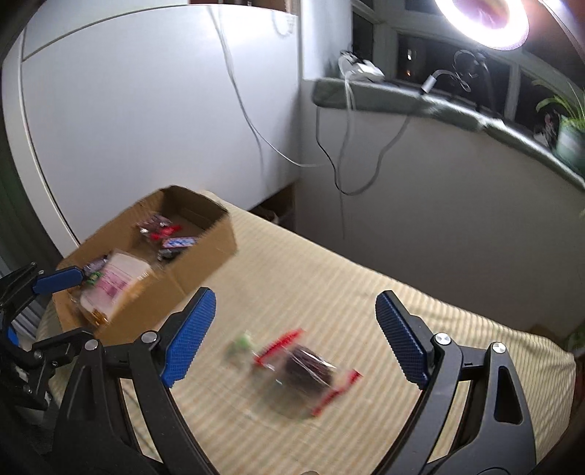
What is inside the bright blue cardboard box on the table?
The cardboard box is brown, not blue, and it holds several small wrapped packets.
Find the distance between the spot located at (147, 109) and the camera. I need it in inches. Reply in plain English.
Maybe 11.1 inches.
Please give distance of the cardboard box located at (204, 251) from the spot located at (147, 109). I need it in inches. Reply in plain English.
About 10.8 inches, straight-line.
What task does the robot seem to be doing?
Packing wrapped snacks into a box
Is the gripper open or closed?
The gripper is open.
